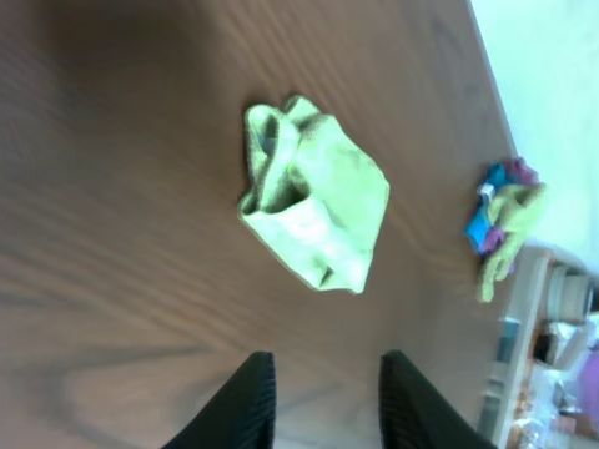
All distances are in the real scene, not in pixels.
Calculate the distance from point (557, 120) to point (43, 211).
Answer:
830 mm
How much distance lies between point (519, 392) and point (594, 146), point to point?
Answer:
737 mm
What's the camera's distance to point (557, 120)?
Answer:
733 mm
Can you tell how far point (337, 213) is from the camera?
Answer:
316 mm
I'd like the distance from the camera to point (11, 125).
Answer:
190 mm
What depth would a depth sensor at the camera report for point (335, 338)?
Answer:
408 mm
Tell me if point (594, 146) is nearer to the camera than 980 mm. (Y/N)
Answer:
Y
